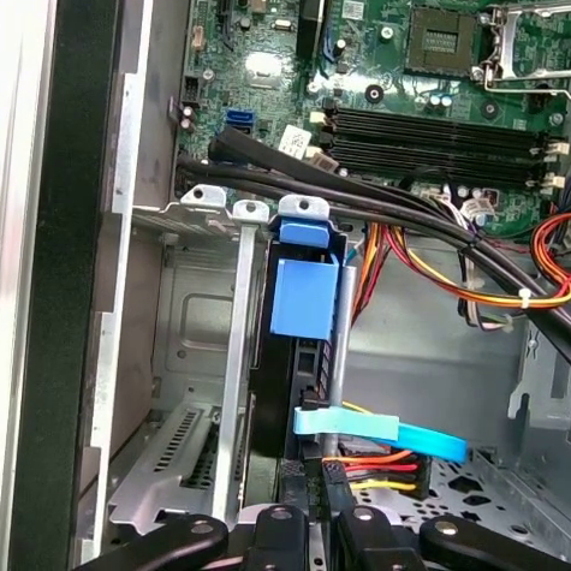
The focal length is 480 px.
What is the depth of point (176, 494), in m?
0.195
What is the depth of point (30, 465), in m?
0.147
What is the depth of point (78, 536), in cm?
15.3
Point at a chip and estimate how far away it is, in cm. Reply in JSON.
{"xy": [441, 39], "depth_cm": 29.8}
